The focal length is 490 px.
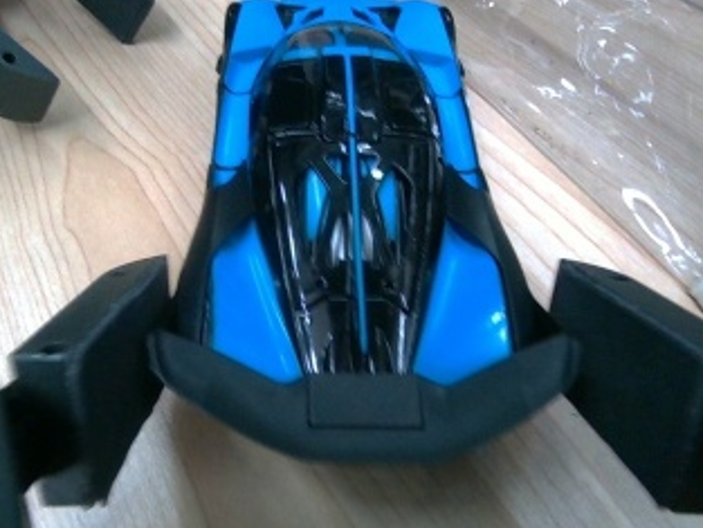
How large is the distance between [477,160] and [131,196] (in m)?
0.091

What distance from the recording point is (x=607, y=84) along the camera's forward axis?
172 millimetres

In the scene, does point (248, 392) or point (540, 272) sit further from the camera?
point (540, 272)

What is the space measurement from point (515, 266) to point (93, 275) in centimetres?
9.7

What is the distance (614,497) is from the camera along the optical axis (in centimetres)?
10.1

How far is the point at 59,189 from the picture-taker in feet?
0.425

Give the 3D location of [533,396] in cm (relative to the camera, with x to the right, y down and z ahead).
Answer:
(2.6, 1.9, 7.2)

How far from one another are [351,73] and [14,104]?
94 mm

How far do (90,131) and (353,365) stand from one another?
4.58 inches

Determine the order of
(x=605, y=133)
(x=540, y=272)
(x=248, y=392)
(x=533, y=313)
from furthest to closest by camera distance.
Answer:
1. (x=605, y=133)
2. (x=540, y=272)
3. (x=533, y=313)
4. (x=248, y=392)

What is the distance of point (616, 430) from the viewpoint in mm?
78

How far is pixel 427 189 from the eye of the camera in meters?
0.096

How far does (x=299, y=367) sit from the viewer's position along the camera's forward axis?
0.080 metres

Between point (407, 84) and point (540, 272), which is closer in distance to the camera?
point (407, 84)

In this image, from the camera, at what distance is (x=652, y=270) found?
132 mm

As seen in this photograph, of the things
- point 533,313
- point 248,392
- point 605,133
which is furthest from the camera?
point 605,133

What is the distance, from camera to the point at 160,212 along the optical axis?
12.8 cm

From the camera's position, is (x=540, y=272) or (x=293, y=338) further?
(x=540, y=272)

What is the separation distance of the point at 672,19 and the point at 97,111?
8.32 inches

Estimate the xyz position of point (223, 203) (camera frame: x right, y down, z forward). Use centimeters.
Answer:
(-2.4, -1.1, 9.1)

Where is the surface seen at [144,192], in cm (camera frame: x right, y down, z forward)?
(-5.8, -2.0, 13.2)

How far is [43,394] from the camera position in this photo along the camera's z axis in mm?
58

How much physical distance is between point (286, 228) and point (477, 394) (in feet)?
0.144
